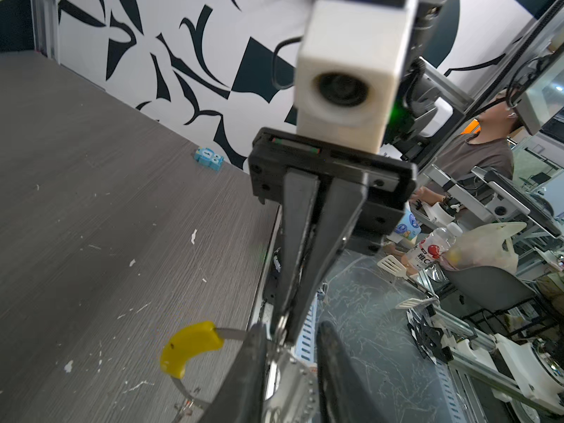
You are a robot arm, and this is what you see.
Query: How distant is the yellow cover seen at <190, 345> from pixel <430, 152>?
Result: around 17.7 in
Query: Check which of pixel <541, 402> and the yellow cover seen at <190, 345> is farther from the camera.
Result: pixel <541, 402>
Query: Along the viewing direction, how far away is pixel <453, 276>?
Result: around 47.3 in
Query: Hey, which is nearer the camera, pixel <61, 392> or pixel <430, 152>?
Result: pixel <61, 392>
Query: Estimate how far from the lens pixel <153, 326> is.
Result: around 13.7 in
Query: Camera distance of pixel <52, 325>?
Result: around 11.8 in
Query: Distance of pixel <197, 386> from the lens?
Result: around 12.9 in
